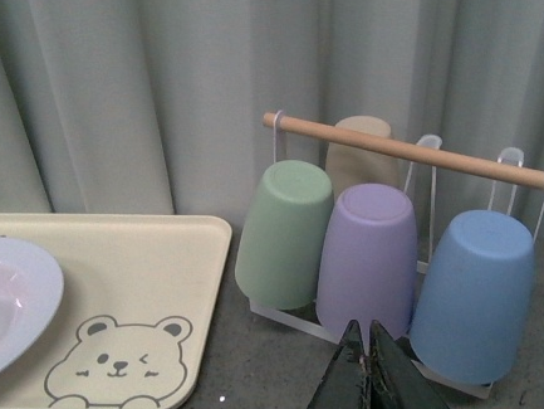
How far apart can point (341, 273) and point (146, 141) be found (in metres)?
0.295

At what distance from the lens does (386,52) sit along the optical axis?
0.488 meters

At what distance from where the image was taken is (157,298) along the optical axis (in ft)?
1.662

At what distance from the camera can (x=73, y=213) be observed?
63.0 cm

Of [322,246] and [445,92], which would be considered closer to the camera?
[322,246]

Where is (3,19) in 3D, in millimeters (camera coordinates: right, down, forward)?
(-263, -181, 515)

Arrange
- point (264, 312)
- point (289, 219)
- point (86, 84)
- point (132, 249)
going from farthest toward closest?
point (132, 249) → point (86, 84) → point (264, 312) → point (289, 219)

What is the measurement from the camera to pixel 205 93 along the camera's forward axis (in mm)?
523

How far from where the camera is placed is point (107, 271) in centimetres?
54.9

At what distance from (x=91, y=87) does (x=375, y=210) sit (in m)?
0.326

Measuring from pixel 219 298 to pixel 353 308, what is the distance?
7.41 inches

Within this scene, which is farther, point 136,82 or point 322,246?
point 136,82

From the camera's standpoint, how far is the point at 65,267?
559 millimetres

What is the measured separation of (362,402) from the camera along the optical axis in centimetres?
7.5

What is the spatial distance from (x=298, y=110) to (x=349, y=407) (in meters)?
0.466

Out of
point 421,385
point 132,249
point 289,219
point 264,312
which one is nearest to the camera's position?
point 421,385

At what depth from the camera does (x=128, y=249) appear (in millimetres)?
580

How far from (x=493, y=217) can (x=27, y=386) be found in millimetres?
388

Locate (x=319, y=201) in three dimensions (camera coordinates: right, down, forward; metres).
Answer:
(0.035, -0.002, 0.360)

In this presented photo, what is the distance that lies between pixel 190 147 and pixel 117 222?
13.7 cm

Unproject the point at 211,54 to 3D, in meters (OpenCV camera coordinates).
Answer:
(-0.058, -0.145, 0.498)

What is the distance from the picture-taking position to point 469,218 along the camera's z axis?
322 mm

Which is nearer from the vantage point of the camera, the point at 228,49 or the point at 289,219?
the point at 289,219
